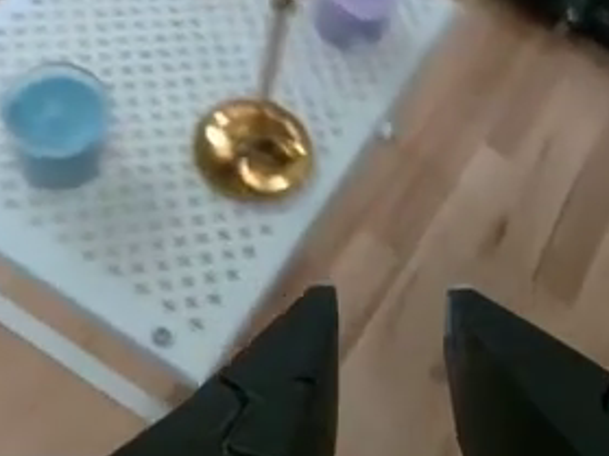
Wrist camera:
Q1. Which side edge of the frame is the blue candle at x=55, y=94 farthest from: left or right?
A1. right

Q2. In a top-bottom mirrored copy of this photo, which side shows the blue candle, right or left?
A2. left

